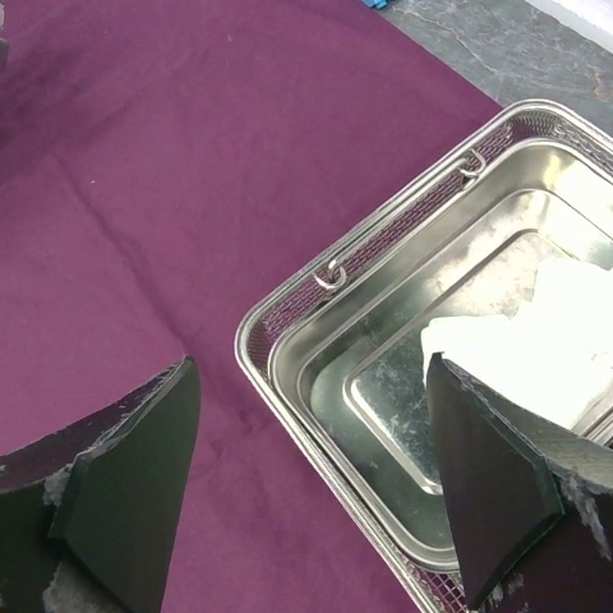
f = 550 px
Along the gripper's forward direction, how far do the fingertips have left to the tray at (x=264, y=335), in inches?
4.2 in.
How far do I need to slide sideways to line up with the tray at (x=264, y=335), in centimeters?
Left: 2.9 cm.
